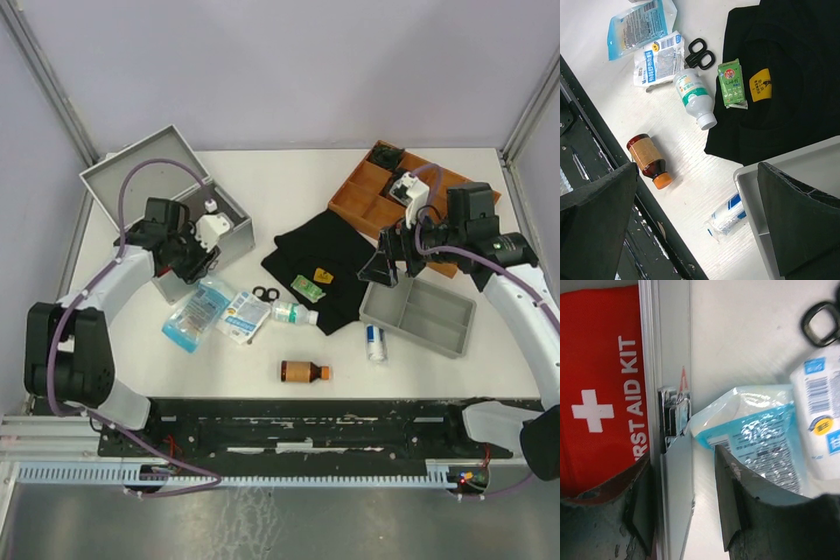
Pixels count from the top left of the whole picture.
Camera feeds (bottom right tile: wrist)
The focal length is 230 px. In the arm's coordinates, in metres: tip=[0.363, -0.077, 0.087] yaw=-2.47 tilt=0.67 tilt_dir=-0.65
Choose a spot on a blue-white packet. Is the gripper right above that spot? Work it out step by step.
Blue-white packet: at (757, 437)
Where the gripper would land: (686, 448)
Error right in the picture ≈ 0.050 m
Error up in the picture ≈ -0.010 m (as if seen from straight overhead; perspective puts the point's pixel above the landing spot)
Picture right, in the arm's axes = (cos(yaw), sin(yaw)) = (cos(-2.47), sin(-2.47)) = (-0.783, -0.622)
Picture up, in the arm's axes = (-sin(yaw), cos(yaw)) = (0.622, -0.783)
Move = error right × picture right + error up × picture up = 0.050 × (-0.783, -0.622) + (-0.010) × (0.622, -0.783) = (-0.045, -0.023) m
New position = tip + move = (0.363, -0.077) + (-0.045, -0.023) = (0.318, -0.100) m
Length of the move = √((-0.045)² + (-0.023)²) = 0.051 m
Lined up (within 0.02 m)? 0.051 ≥ 0.02, so no
